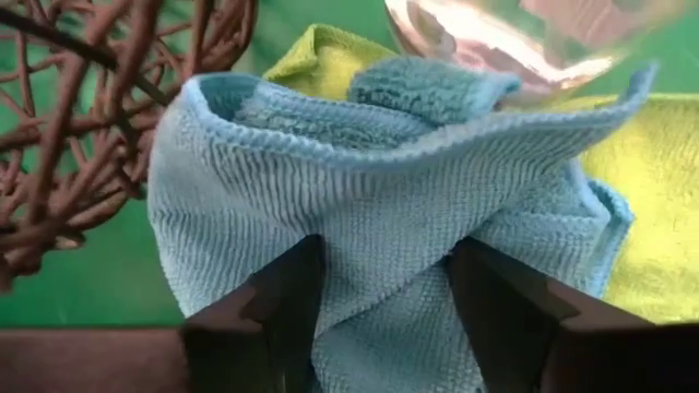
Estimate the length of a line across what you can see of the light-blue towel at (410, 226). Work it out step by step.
Actual span ≈ 13.7 cm
Edge pixels: (149, 219), (626, 232)
Span in pixels = √((626 − 149)² + (232 − 219)²) = 477 px
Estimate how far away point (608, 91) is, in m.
0.120
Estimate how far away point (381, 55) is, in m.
0.131
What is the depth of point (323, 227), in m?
0.098
